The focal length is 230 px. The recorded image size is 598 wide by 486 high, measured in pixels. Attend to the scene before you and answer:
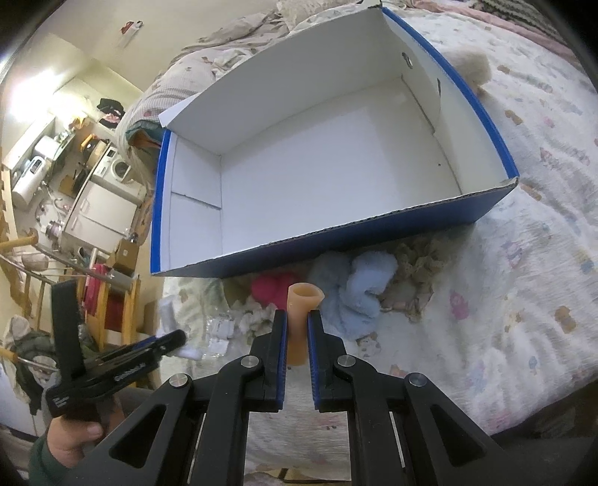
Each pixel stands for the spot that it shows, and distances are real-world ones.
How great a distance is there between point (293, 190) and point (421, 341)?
22.4 cm

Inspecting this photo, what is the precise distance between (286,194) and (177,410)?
0.892 feet

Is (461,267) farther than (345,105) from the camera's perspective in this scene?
No

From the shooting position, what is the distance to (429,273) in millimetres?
181

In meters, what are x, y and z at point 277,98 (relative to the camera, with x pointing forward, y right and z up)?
(0.260, -0.027, 0.221)

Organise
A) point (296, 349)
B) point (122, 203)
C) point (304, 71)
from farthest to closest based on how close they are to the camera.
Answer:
point (122, 203), point (304, 71), point (296, 349)

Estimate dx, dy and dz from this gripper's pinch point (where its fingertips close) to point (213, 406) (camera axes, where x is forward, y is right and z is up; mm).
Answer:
(-77, -25, -5)

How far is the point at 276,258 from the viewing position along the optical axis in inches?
8.02

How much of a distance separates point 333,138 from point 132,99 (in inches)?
156.53

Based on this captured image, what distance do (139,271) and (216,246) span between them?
1.872 metres

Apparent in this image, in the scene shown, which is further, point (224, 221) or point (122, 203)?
point (122, 203)

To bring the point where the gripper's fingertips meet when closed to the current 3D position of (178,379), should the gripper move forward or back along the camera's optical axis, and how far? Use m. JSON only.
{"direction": "back", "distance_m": 0.067}

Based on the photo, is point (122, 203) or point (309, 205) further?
point (122, 203)

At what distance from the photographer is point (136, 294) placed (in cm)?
123.3

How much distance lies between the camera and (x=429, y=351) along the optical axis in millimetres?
160

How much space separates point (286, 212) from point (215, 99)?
190 mm

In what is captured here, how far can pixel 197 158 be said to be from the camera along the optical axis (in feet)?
1.051

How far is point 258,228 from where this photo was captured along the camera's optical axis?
0.997 feet

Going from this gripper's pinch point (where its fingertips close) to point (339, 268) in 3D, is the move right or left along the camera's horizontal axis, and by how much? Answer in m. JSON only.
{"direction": "right", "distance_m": 0.036}

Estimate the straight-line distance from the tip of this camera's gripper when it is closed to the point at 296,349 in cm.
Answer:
1.6

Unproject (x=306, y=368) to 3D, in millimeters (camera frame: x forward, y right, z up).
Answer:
(211, 9, -108)

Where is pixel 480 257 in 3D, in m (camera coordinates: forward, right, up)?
(0.160, 0.166, 0.002)

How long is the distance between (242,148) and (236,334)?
28.8 cm

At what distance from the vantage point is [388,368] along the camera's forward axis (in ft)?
0.571

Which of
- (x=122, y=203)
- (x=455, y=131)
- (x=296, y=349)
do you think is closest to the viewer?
(x=296, y=349)

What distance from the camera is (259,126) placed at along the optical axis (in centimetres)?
31.2

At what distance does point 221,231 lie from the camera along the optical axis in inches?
13.49
